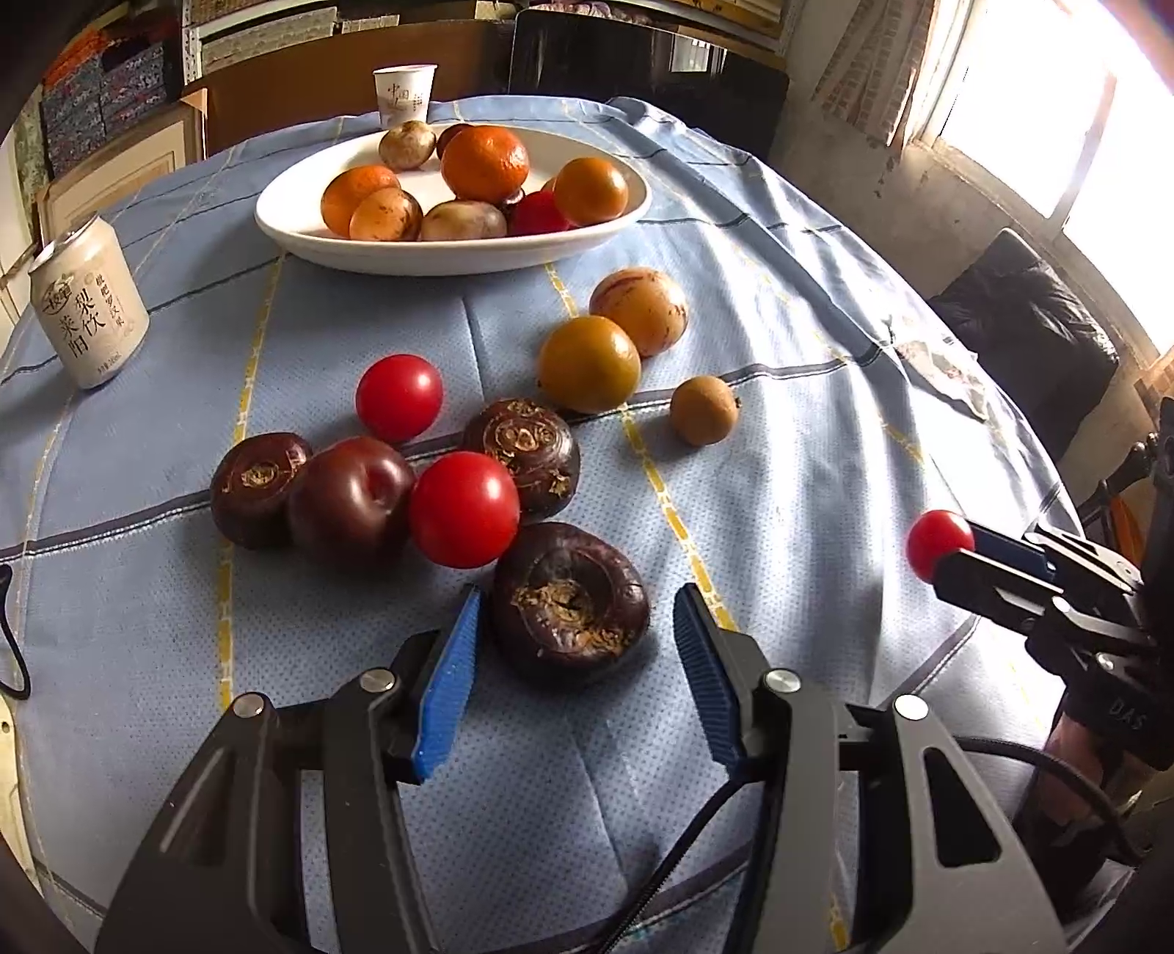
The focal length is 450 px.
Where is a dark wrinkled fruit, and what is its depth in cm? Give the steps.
Location: (571, 600)
Endpoints: (499, 562), (628, 655)
Apparent size = sqrt((628 - 499)**2 + (655 - 562)**2) = 159 px
Real size ~ 4.1 cm
Distance from the camera = focal length * real size / apparent size = 450 * 4.1 / 159 = 11.6 cm
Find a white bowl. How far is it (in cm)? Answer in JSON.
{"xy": [456, 254], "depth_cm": 16.9}
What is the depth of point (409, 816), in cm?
8.6
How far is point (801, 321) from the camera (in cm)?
25.2
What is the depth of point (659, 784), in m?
0.100
